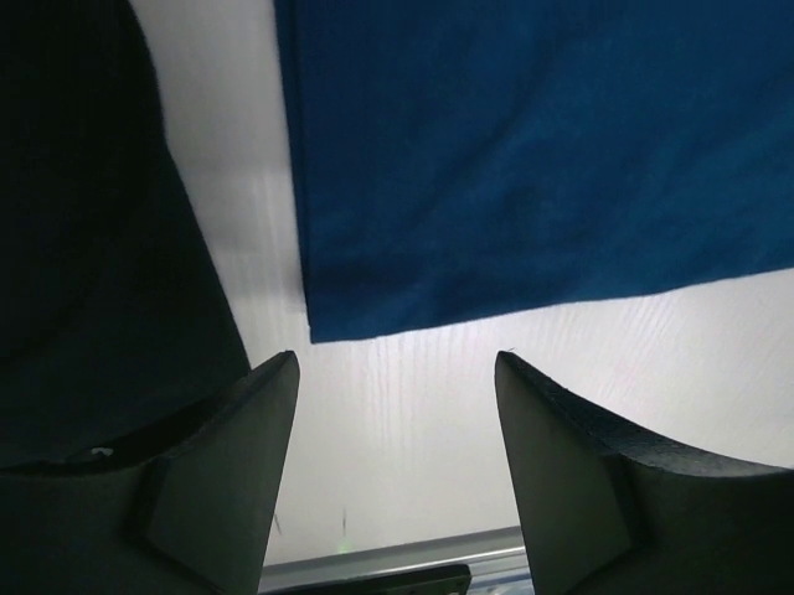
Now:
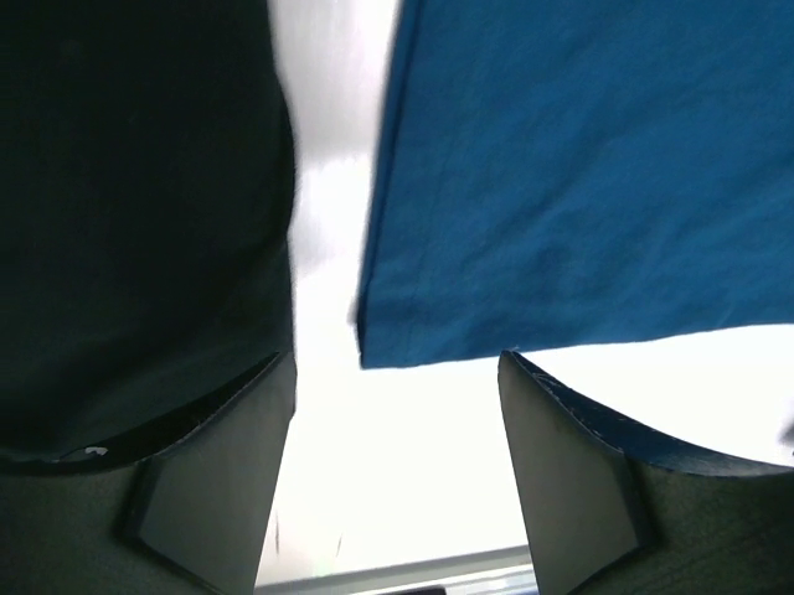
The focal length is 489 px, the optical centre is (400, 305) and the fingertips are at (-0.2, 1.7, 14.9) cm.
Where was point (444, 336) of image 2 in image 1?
[403, 302]
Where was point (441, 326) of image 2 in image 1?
[397, 291]
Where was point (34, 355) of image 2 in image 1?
out of view
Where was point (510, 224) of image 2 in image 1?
[461, 164]
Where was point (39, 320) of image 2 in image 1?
out of view
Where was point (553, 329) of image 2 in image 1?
[531, 286]
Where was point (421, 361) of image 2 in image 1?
[380, 332]
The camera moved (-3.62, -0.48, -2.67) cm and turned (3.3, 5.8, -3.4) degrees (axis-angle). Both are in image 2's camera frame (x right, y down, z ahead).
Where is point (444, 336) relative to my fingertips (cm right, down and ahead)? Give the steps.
In image 1: (403, 302)
Lens distortion: small
With the camera's turn undone = (403, 302) rotated by (-3.3, -5.8, 3.4) degrees = (353, 329)
Disparity in x = 353 − 444 = -91 px
Pixels from centre = 353 − 400 = -47 px
Depth = (focal length × move right − pixels from centre × move ahead) / disparity = (489 × (-3.62) − (-47) × (-2.67)) / (-91) = (-1770.18 − 125.49) / (-91) = -1895.67 / (-91) = 20.8 cm
Right of the camera = (x − centre x) × depth / focal length = (444 − 400) × 20.8 / 489 = 1.9 cm
Down from the camera = (y − centre y) × depth / focal length = (336 − 305) × 20.8 / 489 = 1.3 cm
From the fingertips = (right, down, depth) − fingertips = (1.9, 1.3, 20.8) − (-0.2, 1.7, 14.9) = (2.1, -0.4, 5.9) cm
Between the fingers? no
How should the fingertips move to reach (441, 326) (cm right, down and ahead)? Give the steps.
In image 1: (397, 291)
Lens distortion: small
With the camera's turn undone = (397, 291) rotated by (-3.3, -5.8, 3.4) degrees = (347, 318)
Disparity in x = 347 − 441 = -94 px
Pixels from centre = 347 − 400 = -53 px
Depth = (focal length × move right − pixels from centre × move ahead) / disparity = (489 × (-3.62) − (-53) × (-2.67)) / (-94) = (-1770.18 − 141.51) / (-94) = -1911.69 / (-94) = 20.3 cm
Right of the camera = (x − centre x) × depth / focal length = (441 − 400) × 20.3 / 489 = 1.7 cm
Down from the camera = (y − centre y) × depth / focal length = (326 − 305) × 20.3 / 489 = 0.9 cm
From the fingertips = (right, down, depth) − fingertips = (1.7, 0.9, 20.3) − (-0.2, 1.7, 14.9) = (1.9, -0.8, 5.4) cm
Between the fingers? no
